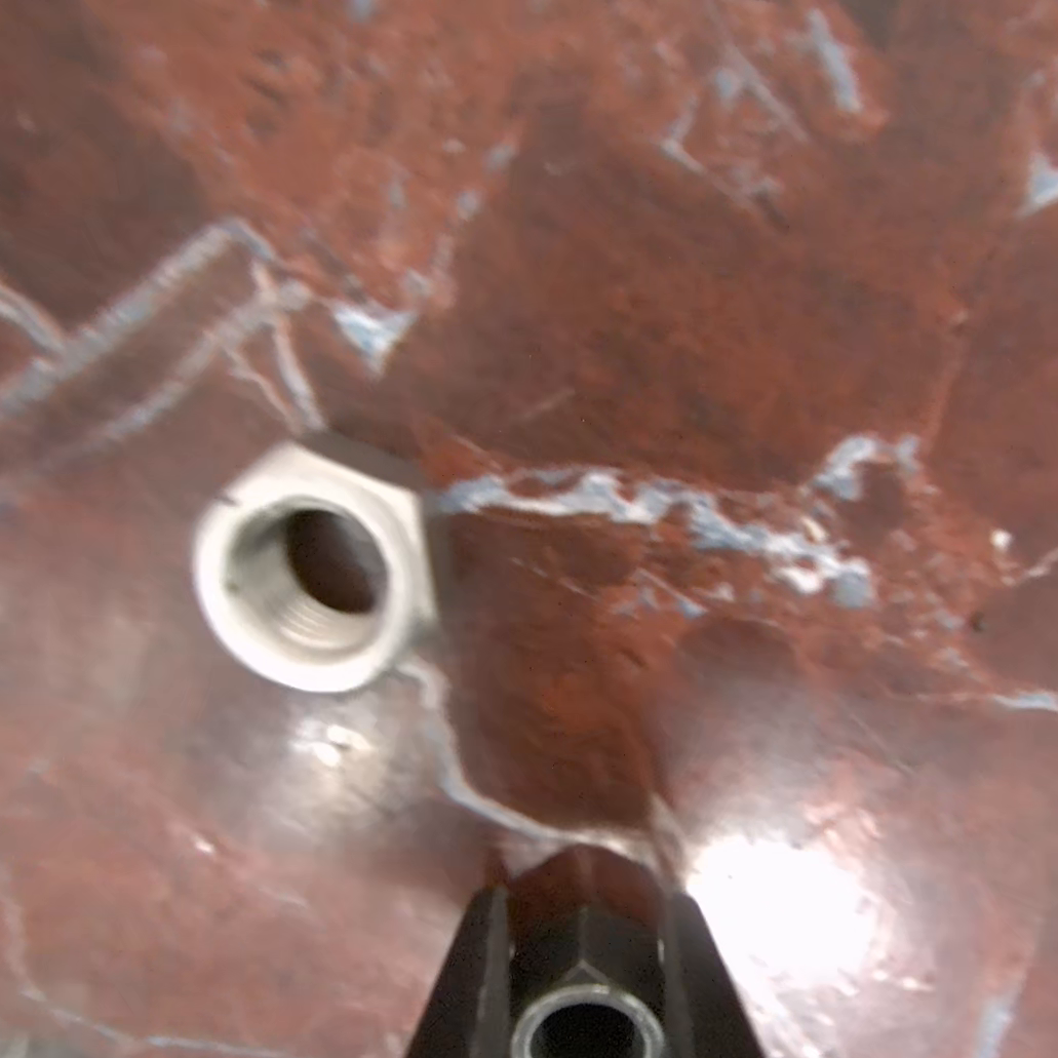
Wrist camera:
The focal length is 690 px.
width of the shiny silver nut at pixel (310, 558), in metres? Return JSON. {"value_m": 0.025}
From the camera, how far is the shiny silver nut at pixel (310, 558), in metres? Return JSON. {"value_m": 0.083}
